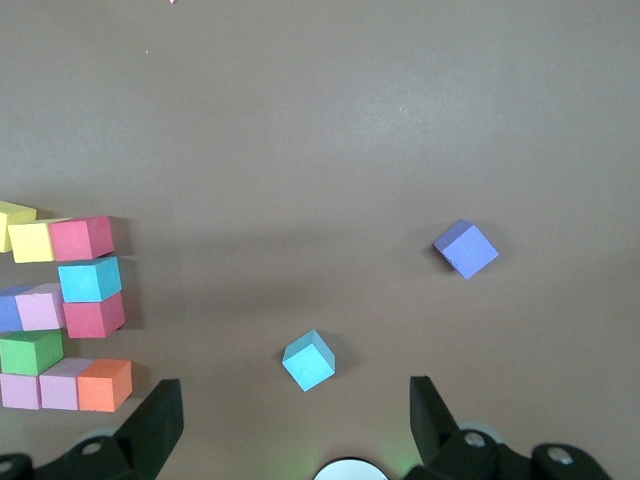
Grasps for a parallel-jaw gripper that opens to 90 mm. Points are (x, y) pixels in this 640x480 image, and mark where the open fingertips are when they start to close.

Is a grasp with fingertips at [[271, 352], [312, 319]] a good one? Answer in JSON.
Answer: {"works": false, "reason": "slips"}

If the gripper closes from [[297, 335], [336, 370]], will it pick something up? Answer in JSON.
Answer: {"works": true}

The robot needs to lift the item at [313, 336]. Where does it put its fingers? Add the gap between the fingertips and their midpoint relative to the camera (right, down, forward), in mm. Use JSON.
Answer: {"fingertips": [[284, 347], [337, 359]], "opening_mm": 90, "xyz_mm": [-19, 185, 638]}

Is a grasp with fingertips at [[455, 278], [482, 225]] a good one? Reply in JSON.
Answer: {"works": true}

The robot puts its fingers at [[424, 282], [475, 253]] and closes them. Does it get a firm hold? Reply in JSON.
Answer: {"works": false, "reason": "finger_hits_object"}

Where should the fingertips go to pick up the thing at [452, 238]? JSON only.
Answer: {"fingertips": [[443, 265], [484, 230]]}

